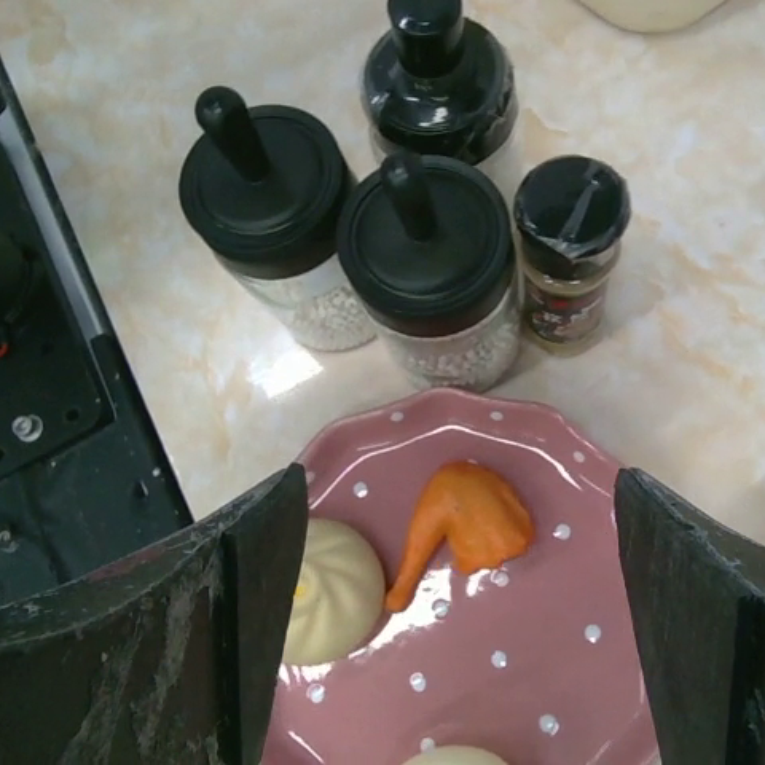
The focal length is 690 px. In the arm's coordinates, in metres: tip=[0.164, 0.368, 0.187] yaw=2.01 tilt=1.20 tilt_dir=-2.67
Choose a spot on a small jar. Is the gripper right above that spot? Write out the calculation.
Small jar: at (574, 211)
Going straight down, the gripper lands at: (490, 549)
Offset right in the image ≈ 0.033 m
Offset up in the image ≈ 0.105 m
Image right, in the arm's axes = (cos(yaw), sin(yaw)) = (cos(2.01), sin(2.01)) = (-0.425, 0.905)
Image up, in the arm's axes = (-sin(yaw), cos(yaw)) = (-0.905, -0.425)
Move = offset right × image right + offset up × image up = 0.033 × (-0.425, 0.905) + 0.105 × (-0.905, -0.425) = (-0.109, -0.015) m
Goal = tip + move = (0.164, 0.368) + (-0.109, -0.015) = (0.055, 0.353) m
Distance to move = √((-0.109)² + (-0.015)²) = 0.110 m
Lined up (within 0.02 m)? 0.110 ≥ 0.02, so no
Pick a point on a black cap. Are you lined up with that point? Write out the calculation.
Black cap: at (424, 230)
Going straight down, the gripper lands at: (490, 549)
Offset right in the image ≈ -0.018 m
Offset up in the image ≈ 0.094 m
Image right, in the arm's axes = (cos(yaw), sin(yaw)) = (cos(2.01), sin(2.01)) = (-0.425, 0.905)
Image up, in the arm's axes = (-sin(yaw), cos(yaw)) = (-0.905, -0.425)
Move = offset right × image right + offset up × image up = -0.018 × (-0.425, 0.905) + 0.094 × (-0.905, -0.425) = (-0.077, -0.056) m
Goal = tip + move = (0.164, 0.368) + (-0.077, -0.056) = (0.087, 0.312) m
Distance to move = √((-0.077)² + (-0.056)²) = 0.095 m
Lined up (within 0.02 m)? 0.095 ≥ 0.02, so no
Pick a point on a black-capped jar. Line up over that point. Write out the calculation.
Black-capped jar: at (437, 80)
Going straight down, the gripper lands at: (490, 549)
Offset right in the image ≈ -0.014 m
Offset up in the image ≈ 0.153 m
Image right, in the arm's axes = (cos(yaw), sin(yaw)) = (cos(2.01), sin(2.01)) = (-0.425, 0.905)
Image up, in the arm's axes = (-sin(yaw), cos(yaw)) = (-0.905, -0.425)
Move = offset right × image right + offset up × image up = -0.014 × (-0.425, 0.905) + 0.153 × (-0.905, -0.425) = (-0.133, -0.078) m
Goal = tip + move = (0.164, 0.368) + (-0.133, -0.078) = (0.031, 0.290) m
Distance to move = √((-0.133)² + (-0.078)²) = 0.154 m
Lined up already (within 0.02 m)? 0.154 ≥ 0.02, so no
